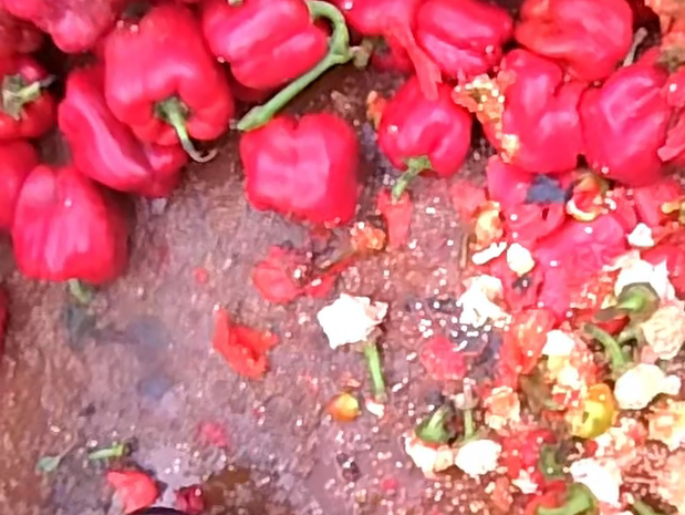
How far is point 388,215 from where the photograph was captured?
61.7 cm

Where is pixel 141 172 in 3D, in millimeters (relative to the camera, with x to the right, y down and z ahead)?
(-148, -62, 616)

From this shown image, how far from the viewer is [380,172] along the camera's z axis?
0.63m

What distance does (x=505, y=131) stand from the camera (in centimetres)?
56.0

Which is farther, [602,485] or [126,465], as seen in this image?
[126,465]

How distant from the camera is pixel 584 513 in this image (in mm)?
549

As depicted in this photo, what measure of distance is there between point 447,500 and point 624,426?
153mm

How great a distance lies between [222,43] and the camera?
548mm

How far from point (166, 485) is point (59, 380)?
0.14 m

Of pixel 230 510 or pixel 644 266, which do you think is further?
pixel 230 510

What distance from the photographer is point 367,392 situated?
0.62 meters

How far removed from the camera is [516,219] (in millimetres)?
576

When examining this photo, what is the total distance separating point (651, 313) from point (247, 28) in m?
0.34

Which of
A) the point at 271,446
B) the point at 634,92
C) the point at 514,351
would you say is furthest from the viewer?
the point at 271,446

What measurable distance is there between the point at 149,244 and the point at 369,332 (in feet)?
0.69

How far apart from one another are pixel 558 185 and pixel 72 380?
447mm

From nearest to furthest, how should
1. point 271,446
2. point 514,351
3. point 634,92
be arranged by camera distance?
point 634,92, point 514,351, point 271,446

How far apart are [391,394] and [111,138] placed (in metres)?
0.28

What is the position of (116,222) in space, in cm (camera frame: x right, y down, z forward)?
(-17.7, -2.6, 65.1)

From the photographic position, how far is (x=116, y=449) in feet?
2.24

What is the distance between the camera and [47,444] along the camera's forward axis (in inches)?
27.79

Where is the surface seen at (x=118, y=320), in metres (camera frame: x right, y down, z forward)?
(-0.189, 0.056, 0.692)
